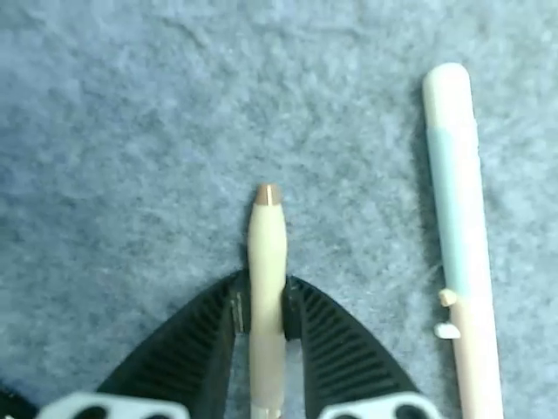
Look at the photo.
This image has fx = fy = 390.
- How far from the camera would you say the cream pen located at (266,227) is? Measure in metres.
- Estimated at 0.108 m.
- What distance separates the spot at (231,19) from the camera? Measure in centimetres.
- Roughly 9.9 cm.
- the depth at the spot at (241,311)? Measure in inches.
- It's 4.2 in away.
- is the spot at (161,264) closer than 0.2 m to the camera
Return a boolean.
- True
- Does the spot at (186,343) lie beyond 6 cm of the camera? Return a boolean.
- True
